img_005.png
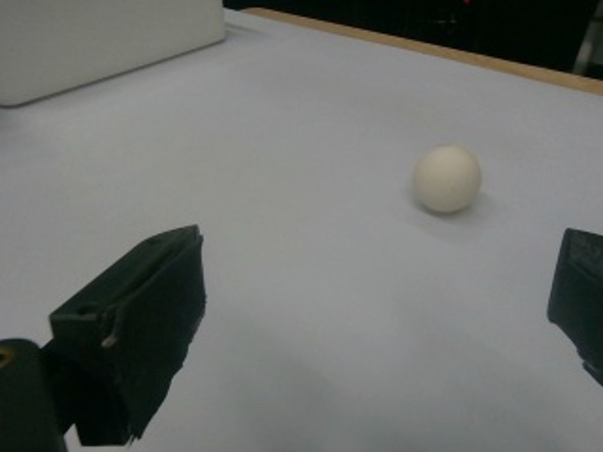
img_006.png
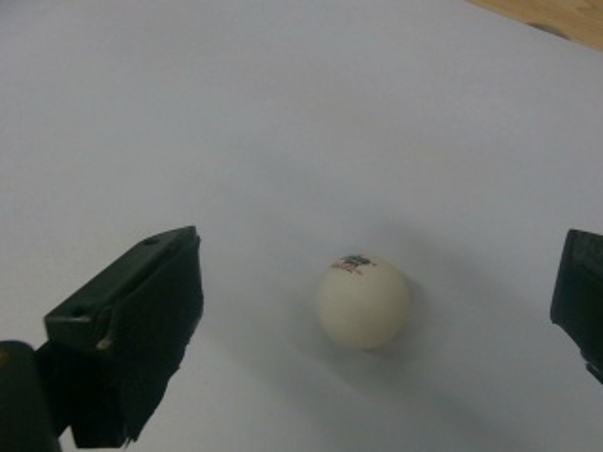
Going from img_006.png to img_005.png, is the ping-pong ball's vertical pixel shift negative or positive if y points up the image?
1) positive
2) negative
1) positive
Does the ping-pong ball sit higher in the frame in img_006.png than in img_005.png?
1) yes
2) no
2) no
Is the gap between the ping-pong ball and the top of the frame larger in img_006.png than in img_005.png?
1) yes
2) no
1) yes
